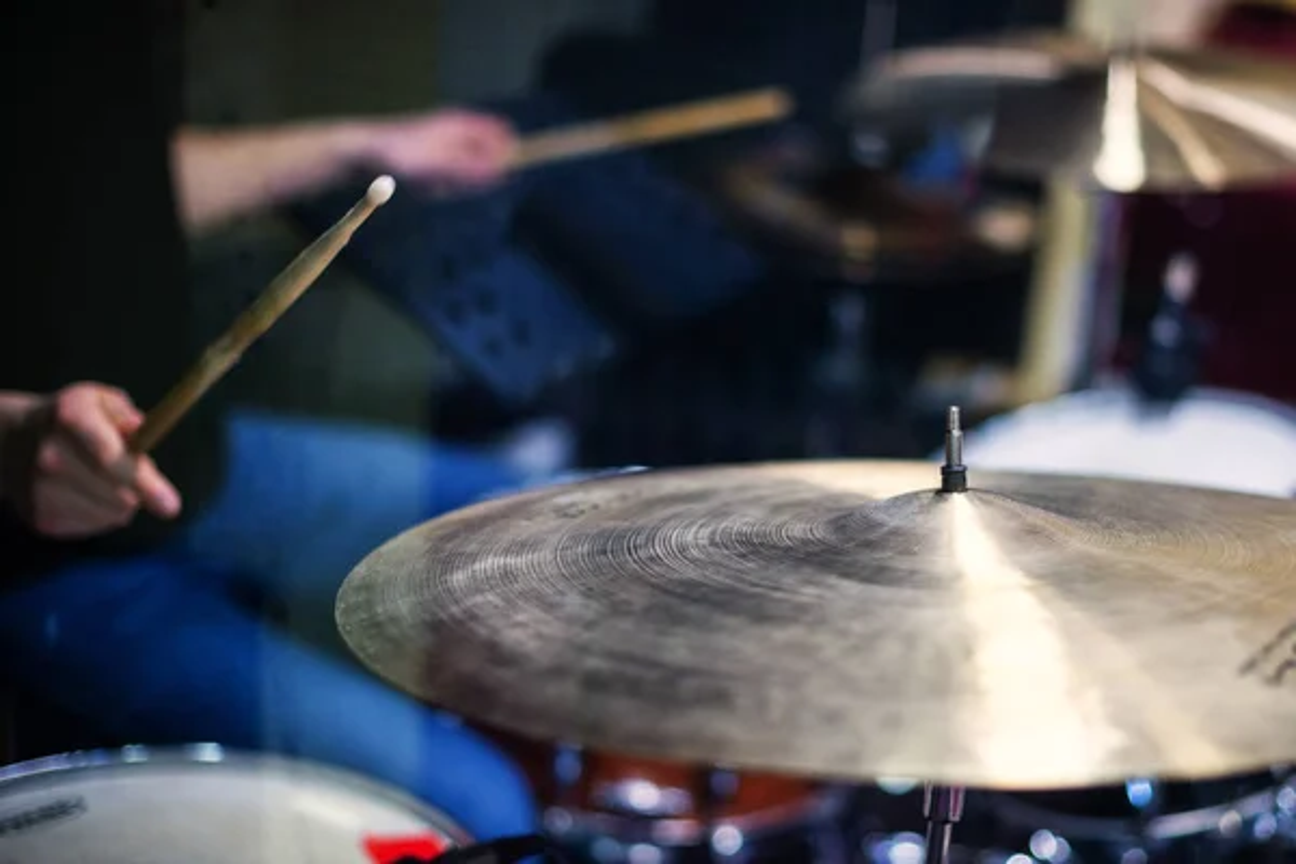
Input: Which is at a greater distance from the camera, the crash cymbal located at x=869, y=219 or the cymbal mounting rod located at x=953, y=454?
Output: crash cymbal
